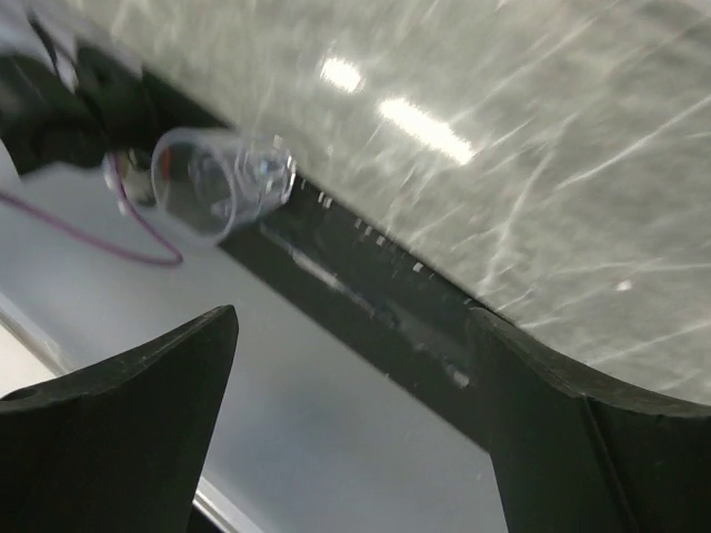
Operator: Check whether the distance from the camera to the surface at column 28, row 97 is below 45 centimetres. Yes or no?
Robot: Yes.
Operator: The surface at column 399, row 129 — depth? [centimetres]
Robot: About 33.3 centimetres.
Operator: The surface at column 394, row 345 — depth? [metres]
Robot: About 0.399 metres.
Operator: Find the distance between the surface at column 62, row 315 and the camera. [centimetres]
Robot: About 65.1 centimetres.
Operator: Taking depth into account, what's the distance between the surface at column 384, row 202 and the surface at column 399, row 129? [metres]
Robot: About 0.060 metres.
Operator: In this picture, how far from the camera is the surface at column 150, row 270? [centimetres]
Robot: About 52.0 centimetres.
